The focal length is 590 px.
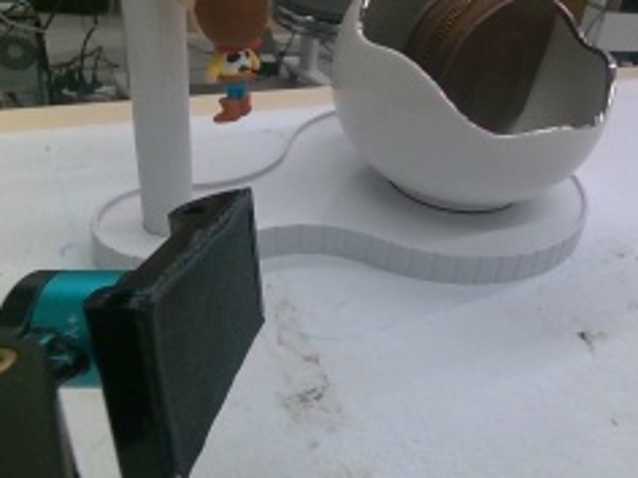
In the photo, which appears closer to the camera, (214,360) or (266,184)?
(214,360)

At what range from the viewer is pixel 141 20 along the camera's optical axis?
0.207 m

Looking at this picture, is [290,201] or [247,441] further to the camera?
[290,201]

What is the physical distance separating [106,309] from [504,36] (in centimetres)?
24.0

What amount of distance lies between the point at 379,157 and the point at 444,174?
33 mm

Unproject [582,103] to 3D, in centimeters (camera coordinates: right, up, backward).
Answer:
(13.2, 6.8, -27.6)

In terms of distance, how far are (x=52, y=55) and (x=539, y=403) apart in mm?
2099

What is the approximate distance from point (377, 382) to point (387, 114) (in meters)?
0.110

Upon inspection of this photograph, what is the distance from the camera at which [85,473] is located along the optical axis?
182mm

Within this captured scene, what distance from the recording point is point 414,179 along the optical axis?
262mm

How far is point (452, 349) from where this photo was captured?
0.748 ft

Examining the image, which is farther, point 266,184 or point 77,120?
point 77,120

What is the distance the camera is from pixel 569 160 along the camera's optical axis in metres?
0.250

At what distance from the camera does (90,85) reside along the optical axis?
1.906 metres

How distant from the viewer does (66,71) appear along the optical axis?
190.1 cm

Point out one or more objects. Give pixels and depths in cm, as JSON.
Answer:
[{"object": "brown round zippered case", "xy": [477, 28], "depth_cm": 23.9}, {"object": "white post", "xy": [155, 68], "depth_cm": 21.8}]

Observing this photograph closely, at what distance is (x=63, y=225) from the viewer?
0.912 feet

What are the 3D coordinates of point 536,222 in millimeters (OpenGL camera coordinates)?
(111, 8, -285)
